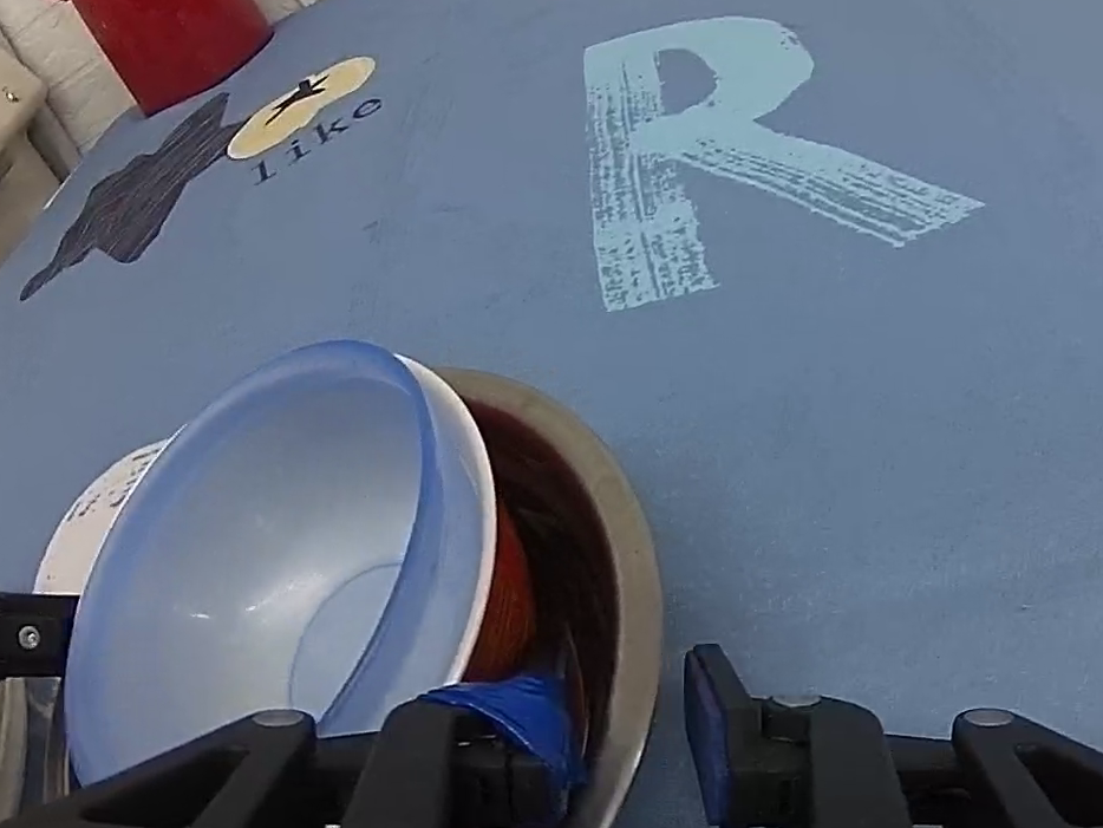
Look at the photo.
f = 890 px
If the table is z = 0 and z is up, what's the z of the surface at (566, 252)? about 0.0 cm
